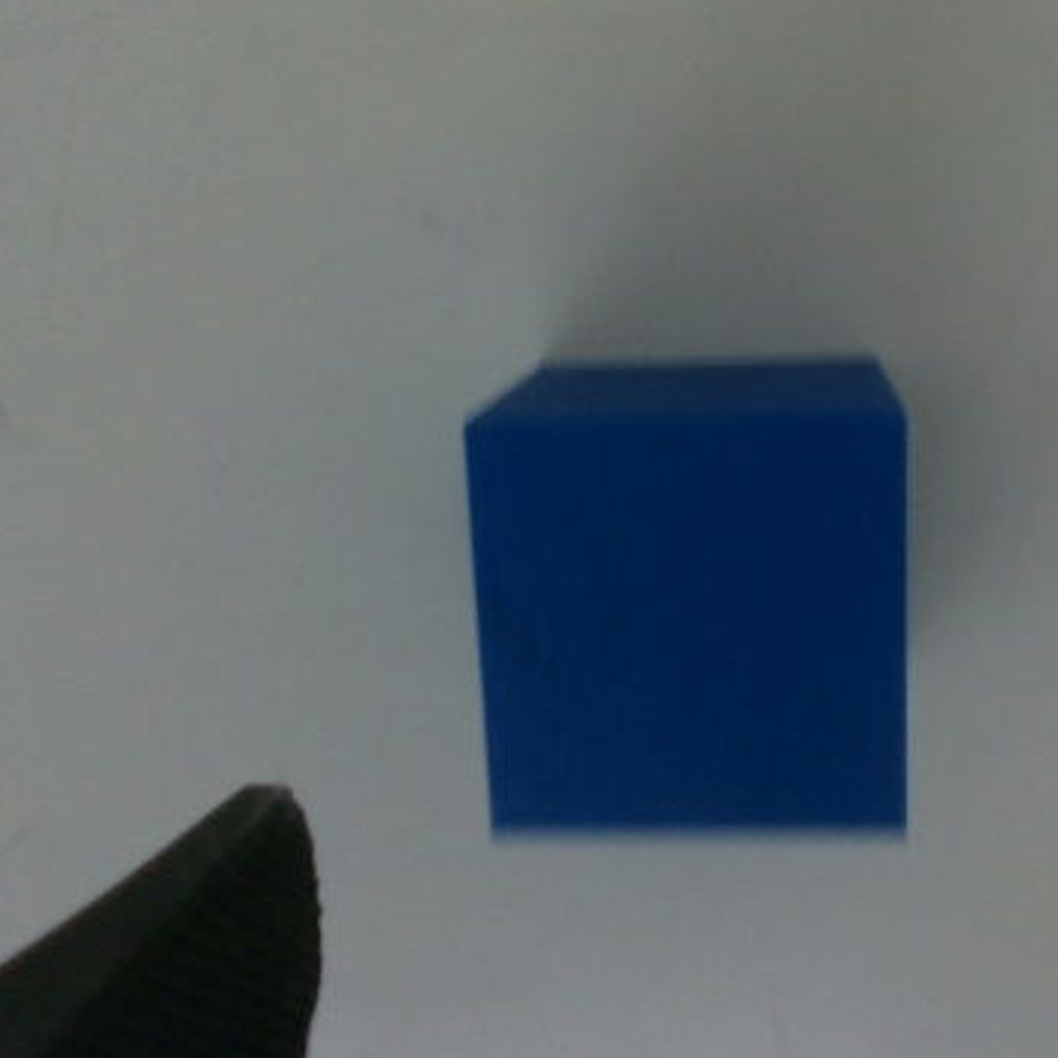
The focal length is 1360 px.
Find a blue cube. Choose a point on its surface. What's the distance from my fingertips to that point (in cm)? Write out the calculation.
Where the fingertips would meet: at (720, 901), depth ≈ 11.9 cm
Blue cube: at (687, 485), depth ≈ 15.0 cm
Forward = object depth − fingertip depth = 15.0 − 11.9 = 3.1 cm
Right of the fingertips ≈ -0.2 cm
Down from the fingertips ≈ -3.7 cm
Distance = √(forward² + right² + down²) = √(3.1² + (-0.2)² + (-3.7)²) = 4.8 cm
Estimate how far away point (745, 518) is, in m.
0.150
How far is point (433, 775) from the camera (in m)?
0.214
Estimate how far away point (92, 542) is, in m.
0.210
